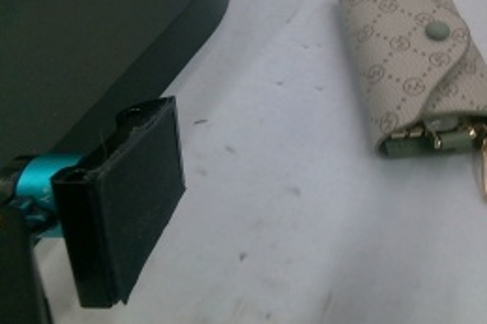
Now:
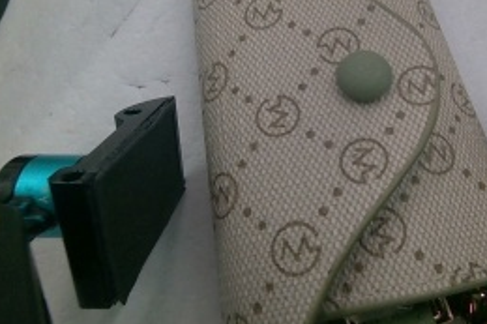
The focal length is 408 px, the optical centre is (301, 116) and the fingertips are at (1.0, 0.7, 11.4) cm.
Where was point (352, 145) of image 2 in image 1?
[434, 54]
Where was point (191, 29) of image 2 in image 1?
[333, 21]
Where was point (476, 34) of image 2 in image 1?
[483, 40]
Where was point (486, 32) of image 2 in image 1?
out of view
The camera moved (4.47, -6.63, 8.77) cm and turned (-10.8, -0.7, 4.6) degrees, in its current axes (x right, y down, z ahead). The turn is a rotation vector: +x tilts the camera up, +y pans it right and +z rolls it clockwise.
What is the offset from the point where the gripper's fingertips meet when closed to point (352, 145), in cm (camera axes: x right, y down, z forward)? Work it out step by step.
In image 1: (434, 54)
Lens distortion: small
With the camera's turn undone = (434, 54) rotated by (10.8, 0.7, -4.6) degrees = (438, -40)
Parallax in y = -40 - 145 = -185 px
Pixels from centre = -40 - 116 = -156 px
Depth = (focal length · move down - pixels from centre · move ahead) / parallax = (408 · (-6.63) - (-156) · 8.77) / (-185) = (-2705.04 - (-1368.12)) / (-185) = -1336.92 / (-185) = 7.2 cm
Right of the camera = (x - centre x) · depth / focal length = (352 - 301) · 7.2 / 408 = 0.9 cm
Down from the camera = (y - centre y) · depth / focal length = (145 - 116) · 7.2 / 408 = 0.5 cm
From the fingertips = (right, down, depth) - fingertips = (0.9, 0.5, 7.2) - (1.0, 0.7, 11.4) = (-0.1, -0.2, -4.2) cm
If I closed now, would that point be between the fingertips? maybe
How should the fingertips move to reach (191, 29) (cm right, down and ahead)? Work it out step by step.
In image 1: (333, 21)
Lens distortion: small
With the camera's turn undone = (333, 21) rotated by (10.8, 0.7, -4.6) degrees = (329, -68)
Parallax in x = 329 - 191 = 138 px
Pixels from centre = 329 - 301 = 28 px
Depth = (focal length · move right - pixels from centre · move ahead) / parallax = (408 · 4.47 - 28 · 8.77) / 138 = (1823.76 - 245.56) / 138 = 1578.2 / 138 = 11.4 cm
Right of the camera = (x - centre x) · depth / focal length = (191 - 301) · 11.4 / 408 = -3.1 cm
Down from the camera = (y - centre y) · depth / focal length = (29 - 116) · 11.4 / 408 = -2.4 cm
From the fingertips = (right, down, depth) - fingertips = (-3.1, -2.4, 11.4) - (1.0, 0.7, 11.4) = (-4.1, -3.1, 0.0) cm
If I closed now, would that point be between the fingertips? no
